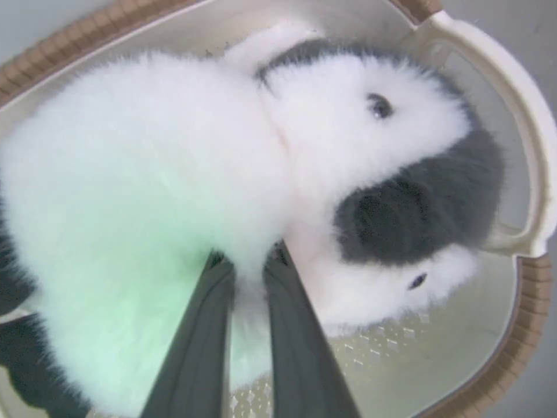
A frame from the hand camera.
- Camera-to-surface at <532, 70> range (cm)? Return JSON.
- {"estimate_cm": 29.8}
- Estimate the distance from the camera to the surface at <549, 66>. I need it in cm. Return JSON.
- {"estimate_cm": 30.1}
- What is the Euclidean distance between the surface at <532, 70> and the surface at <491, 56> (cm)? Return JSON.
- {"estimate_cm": 25.6}
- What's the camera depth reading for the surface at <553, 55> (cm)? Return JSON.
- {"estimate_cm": 30.1}
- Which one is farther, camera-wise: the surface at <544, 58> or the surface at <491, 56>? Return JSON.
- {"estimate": "surface at <544, 58>"}
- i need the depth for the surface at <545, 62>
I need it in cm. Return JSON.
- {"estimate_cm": 30.0}
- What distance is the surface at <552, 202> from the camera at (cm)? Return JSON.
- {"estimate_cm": 11.6}
